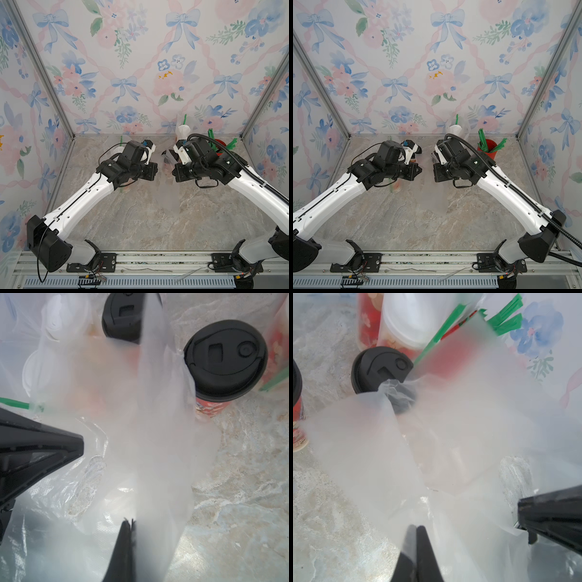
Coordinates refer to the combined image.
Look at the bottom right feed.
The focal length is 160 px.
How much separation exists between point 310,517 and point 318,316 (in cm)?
39.6

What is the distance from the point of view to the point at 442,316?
208 millimetres

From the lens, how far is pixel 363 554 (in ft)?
0.892

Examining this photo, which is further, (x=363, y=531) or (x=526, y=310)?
(x=526, y=310)

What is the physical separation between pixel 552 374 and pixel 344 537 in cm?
71.2

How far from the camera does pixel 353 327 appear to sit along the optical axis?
1.231 ft

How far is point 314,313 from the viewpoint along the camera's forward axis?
33.6 centimetres

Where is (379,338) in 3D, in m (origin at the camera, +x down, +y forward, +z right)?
(-0.166, 0.284, -0.105)

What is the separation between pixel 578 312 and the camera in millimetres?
489

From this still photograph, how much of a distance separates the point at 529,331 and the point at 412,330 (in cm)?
51.6

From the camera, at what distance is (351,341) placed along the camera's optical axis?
1.195 feet

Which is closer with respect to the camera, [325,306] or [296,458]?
[296,458]

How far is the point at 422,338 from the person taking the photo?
242 mm

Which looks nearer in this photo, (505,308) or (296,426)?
(296,426)

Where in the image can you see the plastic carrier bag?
(454,448)

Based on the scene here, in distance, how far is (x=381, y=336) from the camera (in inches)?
10.89

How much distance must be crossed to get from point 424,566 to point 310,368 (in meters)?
0.393

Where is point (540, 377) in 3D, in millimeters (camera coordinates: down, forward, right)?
(-192, 601, 348)
